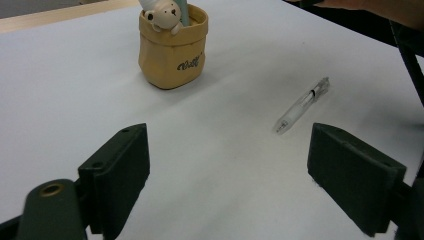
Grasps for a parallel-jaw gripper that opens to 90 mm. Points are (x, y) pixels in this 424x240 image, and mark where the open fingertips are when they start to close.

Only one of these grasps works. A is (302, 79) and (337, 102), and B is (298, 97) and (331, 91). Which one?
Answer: A

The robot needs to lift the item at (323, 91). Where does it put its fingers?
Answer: [[304, 87], [326, 102]]

